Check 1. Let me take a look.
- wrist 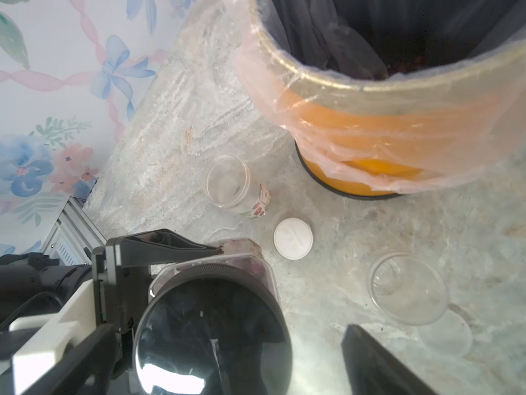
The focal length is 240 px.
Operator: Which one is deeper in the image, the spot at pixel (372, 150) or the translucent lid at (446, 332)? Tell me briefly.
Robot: The translucent lid at (446, 332) is more distant.
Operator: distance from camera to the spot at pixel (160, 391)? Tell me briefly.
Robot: About 11.6 centimetres from the camera.
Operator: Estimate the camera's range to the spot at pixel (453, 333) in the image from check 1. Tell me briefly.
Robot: It's 33.8 centimetres away.
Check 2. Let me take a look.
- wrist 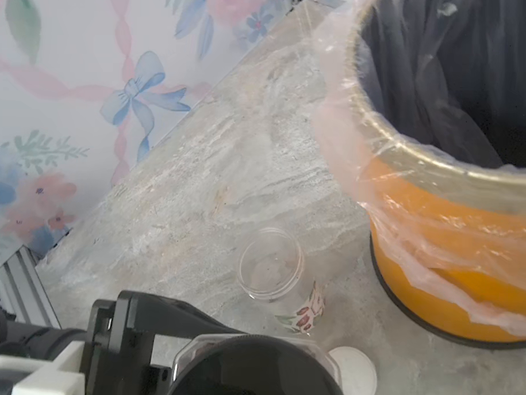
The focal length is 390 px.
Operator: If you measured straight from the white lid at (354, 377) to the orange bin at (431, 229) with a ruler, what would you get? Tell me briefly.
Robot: approx 24.1 centimetres
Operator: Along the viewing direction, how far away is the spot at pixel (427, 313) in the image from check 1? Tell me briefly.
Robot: I'd estimate 34.9 centimetres.
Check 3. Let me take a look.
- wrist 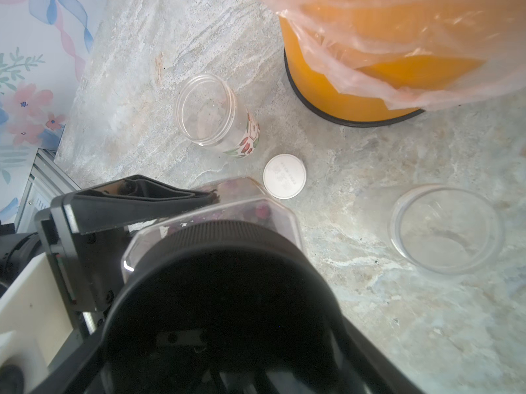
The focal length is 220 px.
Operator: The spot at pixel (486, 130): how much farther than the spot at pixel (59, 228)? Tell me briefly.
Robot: By about 19.8 centimetres.
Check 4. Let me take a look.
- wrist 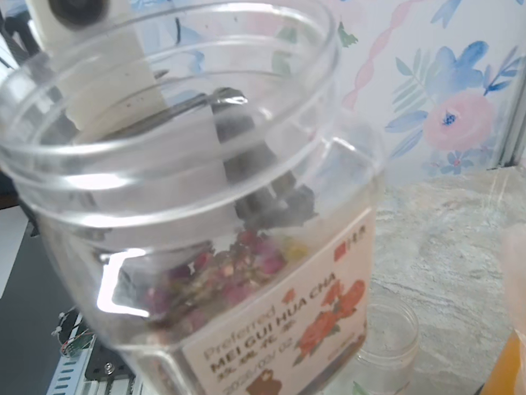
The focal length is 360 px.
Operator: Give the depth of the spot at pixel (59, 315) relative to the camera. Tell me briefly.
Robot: The camera is 57.0 centimetres from the spot at pixel (59, 315).
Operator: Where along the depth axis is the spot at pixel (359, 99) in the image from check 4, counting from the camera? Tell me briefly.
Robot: Depth: 72.9 centimetres.
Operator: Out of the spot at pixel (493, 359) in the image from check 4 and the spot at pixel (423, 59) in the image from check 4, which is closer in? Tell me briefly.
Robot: It looks like the spot at pixel (493, 359) in the image from check 4 is nearer.
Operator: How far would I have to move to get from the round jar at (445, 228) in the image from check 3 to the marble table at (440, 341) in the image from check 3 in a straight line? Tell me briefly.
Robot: They're about 13.3 centimetres apart.
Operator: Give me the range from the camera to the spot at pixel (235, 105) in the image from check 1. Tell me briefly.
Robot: That's 50.6 centimetres.
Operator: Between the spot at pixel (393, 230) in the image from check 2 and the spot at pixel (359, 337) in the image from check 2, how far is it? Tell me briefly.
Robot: I get 20.5 centimetres.
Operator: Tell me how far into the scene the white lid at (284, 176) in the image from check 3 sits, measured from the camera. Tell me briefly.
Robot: Somewhere near 34.3 centimetres.
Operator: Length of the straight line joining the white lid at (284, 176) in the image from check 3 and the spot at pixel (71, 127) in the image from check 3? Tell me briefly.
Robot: Somewhere around 49.6 centimetres.
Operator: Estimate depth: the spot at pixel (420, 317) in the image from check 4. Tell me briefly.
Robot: It's roughly 50.6 centimetres from the lens.
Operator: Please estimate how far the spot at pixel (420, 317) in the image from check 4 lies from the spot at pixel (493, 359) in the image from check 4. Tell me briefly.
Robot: Around 9.7 centimetres, point to point.
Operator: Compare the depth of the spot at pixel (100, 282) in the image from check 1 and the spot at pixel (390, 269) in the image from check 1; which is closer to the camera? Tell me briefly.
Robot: The spot at pixel (100, 282) in the image from check 1 is nearer.
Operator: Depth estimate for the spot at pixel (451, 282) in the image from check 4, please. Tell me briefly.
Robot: The depth is 55.2 centimetres.
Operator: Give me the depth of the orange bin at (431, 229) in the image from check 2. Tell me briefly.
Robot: Maybe 24.2 centimetres.
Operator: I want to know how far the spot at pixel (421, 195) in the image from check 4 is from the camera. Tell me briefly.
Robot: It's roughly 73.5 centimetres from the lens.
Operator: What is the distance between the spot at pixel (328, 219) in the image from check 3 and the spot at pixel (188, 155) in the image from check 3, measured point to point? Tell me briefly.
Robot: Close to 25.2 centimetres.
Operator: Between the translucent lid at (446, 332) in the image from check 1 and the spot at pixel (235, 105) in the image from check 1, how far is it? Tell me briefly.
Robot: They're about 48.1 centimetres apart.
